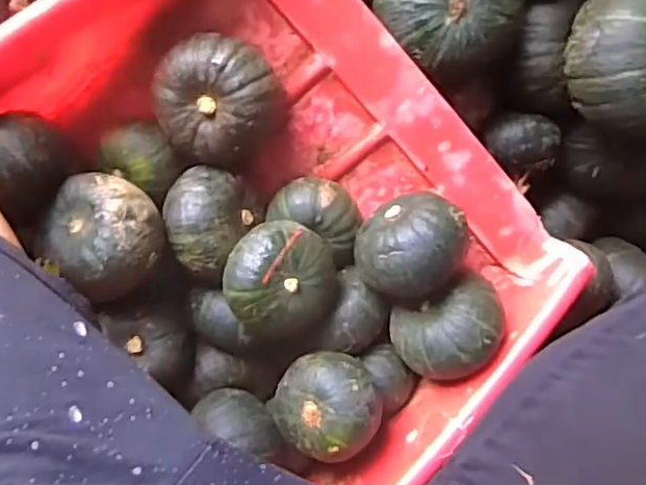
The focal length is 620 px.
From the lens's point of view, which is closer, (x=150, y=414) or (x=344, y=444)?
(x=150, y=414)

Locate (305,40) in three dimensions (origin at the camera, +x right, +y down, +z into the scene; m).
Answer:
(-0.014, -0.159, 0.491)

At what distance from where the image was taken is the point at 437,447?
0.485 meters

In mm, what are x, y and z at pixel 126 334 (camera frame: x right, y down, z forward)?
(-159, 74, 496)

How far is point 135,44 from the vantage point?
0.500m

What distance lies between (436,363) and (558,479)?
0.382 ft

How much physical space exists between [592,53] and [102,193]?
383 millimetres

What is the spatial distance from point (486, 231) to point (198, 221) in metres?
0.242

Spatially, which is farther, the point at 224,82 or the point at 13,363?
the point at 224,82

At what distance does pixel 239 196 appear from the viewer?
1.653ft

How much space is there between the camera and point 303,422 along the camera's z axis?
479 millimetres

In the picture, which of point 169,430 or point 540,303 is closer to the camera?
point 169,430

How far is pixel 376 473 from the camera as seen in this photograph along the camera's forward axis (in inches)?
19.93

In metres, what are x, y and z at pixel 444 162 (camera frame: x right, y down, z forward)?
(0.100, -0.065, 0.520)

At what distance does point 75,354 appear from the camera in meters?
0.257

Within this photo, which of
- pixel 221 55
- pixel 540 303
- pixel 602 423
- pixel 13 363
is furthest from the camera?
pixel 540 303

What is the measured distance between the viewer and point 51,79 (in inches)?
18.42

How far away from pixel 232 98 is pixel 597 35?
276 mm

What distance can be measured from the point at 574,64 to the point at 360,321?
0.263 metres

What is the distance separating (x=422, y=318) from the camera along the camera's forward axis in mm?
504

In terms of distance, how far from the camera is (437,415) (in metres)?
0.497

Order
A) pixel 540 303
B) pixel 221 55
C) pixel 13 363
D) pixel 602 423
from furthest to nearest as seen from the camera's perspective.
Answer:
pixel 540 303 > pixel 221 55 > pixel 602 423 > pixel 13 363

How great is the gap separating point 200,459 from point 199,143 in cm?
28.5
